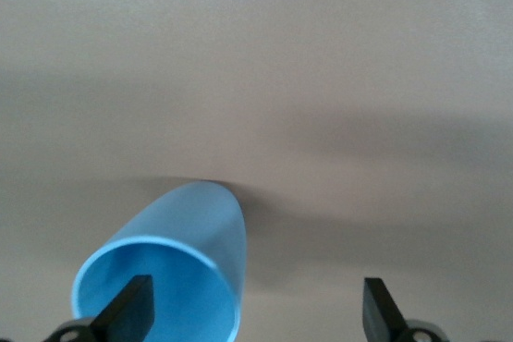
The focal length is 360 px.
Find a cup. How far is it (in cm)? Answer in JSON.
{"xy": [185, 241], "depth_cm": 15.9}
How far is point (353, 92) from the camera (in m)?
0.234
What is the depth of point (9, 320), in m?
0.296
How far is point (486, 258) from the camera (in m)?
0.271
